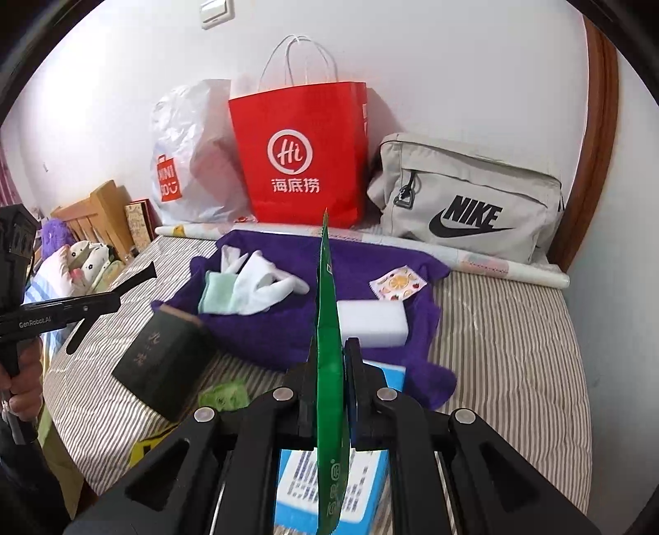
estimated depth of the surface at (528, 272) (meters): 0.334
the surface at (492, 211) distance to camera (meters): 0.329
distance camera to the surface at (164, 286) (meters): 0.396
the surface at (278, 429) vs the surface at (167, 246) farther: surface at (167, 246)
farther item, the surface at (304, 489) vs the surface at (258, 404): surface at (304, 489)
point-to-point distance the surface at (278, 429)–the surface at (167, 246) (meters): 0.586
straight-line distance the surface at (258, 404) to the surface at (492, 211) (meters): 0.400
